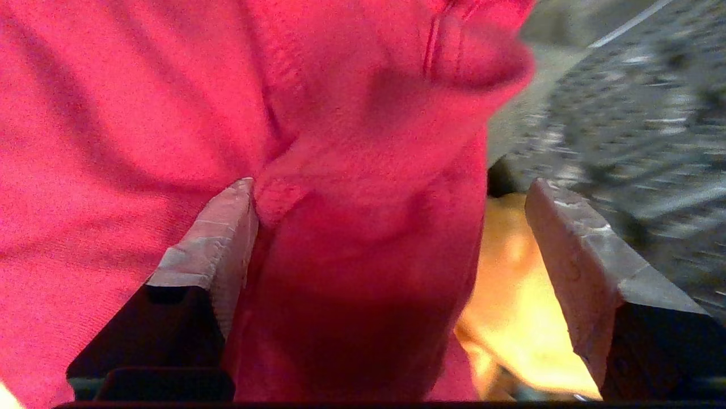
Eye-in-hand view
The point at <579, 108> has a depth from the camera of 28.0 centimeters.
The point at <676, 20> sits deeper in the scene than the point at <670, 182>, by 3.5 centimeters.
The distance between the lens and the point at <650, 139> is 24.5 centimeters.
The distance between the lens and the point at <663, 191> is 23.0 centimeters.
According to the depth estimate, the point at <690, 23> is 25.8 centimeters from the camera.
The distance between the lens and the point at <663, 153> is 23.7 centimeters.
